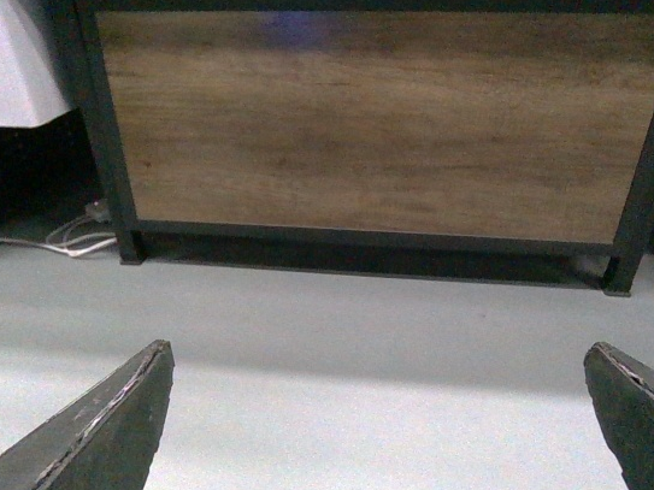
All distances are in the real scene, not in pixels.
distance between point column 446, row 47 and point column 149, row 190 ... 647 millimeters
sensor-to-point column 407, row 110 distance ... 853 millimeters
3D dist point column 123, row 489 to point column 530, row 117 ... 887 millimeters
farther one between point column 123, row 489 and point column 149, row 190 ... point column 149, row 190
point-to-point distance point column 412, row 399–point column 407, row 110 ... 495 millimeters
point column 530, row 117 z-depth ... 832 millimeters
point column 412, row 399 depth value ... 758 millimeters
point column 446, row 47 z-depth ... 794 millimeters
